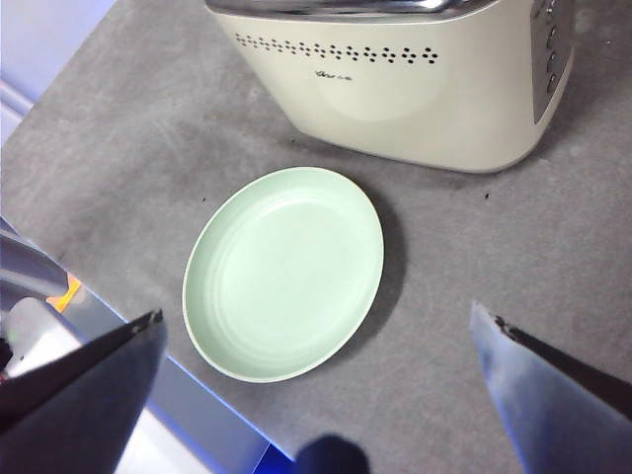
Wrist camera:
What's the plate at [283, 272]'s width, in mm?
194 millimeters.
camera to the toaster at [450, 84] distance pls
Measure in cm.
27.4 centimeters.
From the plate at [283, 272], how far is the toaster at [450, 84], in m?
0.214 meters.
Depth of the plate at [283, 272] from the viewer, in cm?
40.3 centimeters.
